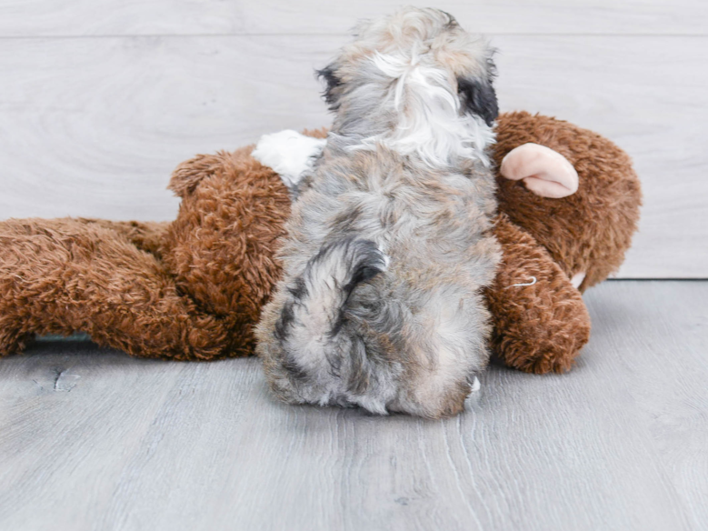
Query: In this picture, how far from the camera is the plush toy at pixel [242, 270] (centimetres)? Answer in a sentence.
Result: The plush toy at pixel [242, 270] sits about 64.0 centimetres away.
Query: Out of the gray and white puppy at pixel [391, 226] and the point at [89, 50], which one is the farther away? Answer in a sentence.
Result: The point at [89, 50] is the more distant one.
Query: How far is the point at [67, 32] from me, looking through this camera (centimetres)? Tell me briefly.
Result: About 76.9 centimetres.
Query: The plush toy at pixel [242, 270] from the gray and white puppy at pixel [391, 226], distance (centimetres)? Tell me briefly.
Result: Roughly 11.4 centimetres in a straight line.
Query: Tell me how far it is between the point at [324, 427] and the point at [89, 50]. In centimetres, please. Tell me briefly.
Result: About 36.7 centimetres.
